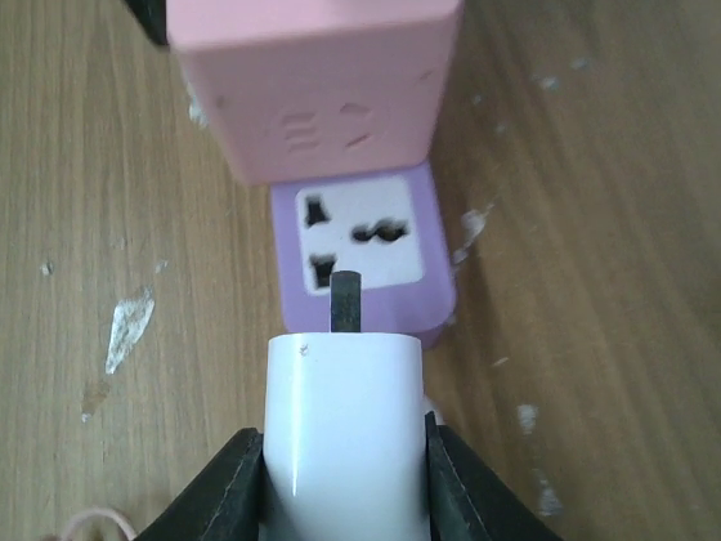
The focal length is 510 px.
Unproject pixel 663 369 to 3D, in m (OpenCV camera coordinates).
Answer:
(0.098, 0.032, 0.164)

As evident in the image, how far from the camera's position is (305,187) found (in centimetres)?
15.3

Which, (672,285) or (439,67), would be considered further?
(672,285)

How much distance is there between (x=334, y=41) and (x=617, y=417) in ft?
0.455

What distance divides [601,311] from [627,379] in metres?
0.023

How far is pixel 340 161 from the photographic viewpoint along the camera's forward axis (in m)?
0.145

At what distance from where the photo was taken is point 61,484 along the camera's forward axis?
0.503 feet

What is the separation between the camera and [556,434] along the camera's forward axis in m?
0.158

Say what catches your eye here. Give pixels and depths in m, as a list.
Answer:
- white plug (344, 448): 0.076 m

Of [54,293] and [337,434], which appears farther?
[54,293]

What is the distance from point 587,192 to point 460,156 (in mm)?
48

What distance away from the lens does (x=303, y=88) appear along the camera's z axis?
113mm

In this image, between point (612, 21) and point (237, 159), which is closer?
point (237, 159)

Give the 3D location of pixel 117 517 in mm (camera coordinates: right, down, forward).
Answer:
(-75, 76, 149)

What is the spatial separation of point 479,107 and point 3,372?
0.646 ft

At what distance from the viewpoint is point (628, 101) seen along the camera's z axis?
0.198 m

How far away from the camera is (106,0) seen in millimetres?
218

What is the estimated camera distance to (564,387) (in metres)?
0.163
